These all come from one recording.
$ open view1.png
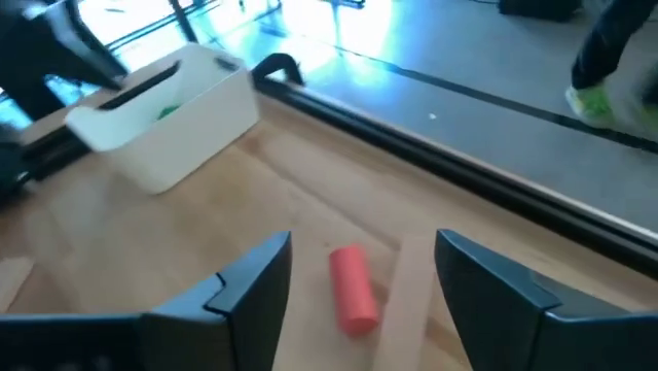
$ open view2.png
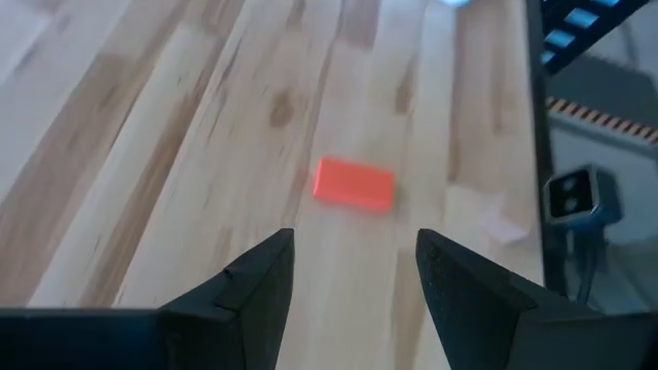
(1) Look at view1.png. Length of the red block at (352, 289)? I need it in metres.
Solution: I'd guess 0.070 m.
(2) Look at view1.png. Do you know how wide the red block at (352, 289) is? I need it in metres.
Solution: Maybe 0.031 m.
